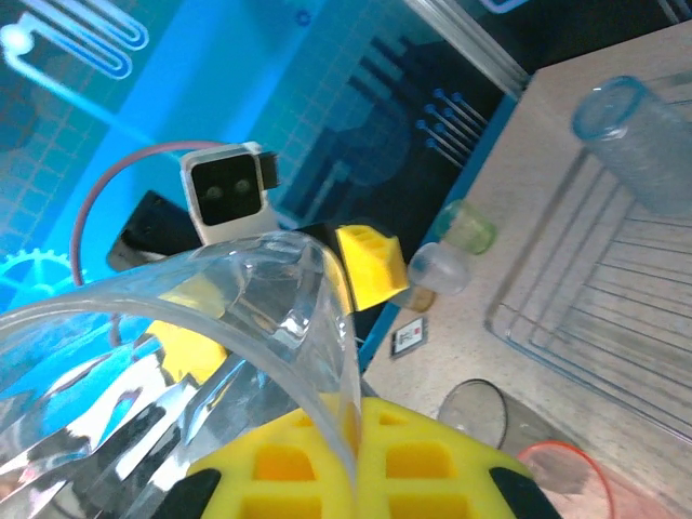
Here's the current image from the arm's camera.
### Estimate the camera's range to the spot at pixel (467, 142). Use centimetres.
90.1 centimetres

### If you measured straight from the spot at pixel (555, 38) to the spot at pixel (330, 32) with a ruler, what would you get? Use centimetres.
40.1 centimetres

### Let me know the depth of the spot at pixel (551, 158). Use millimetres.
673 millimetres

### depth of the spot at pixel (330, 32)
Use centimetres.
76.7 centimetres

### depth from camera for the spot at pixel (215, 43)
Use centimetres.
70.8 centimetres

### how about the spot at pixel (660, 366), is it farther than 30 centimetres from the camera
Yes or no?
yes

